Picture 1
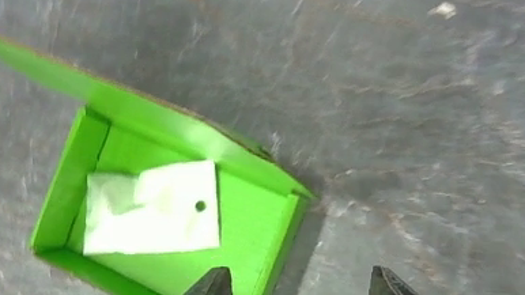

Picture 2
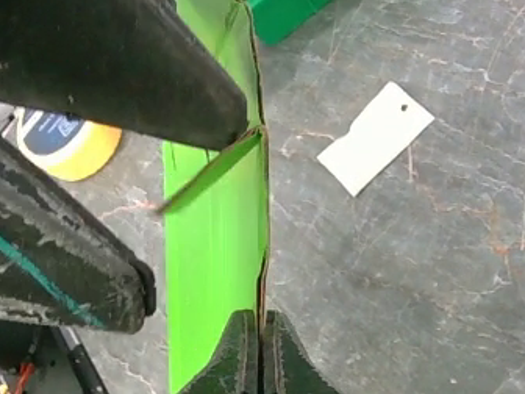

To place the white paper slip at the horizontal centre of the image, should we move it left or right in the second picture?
left

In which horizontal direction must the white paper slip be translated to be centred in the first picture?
right

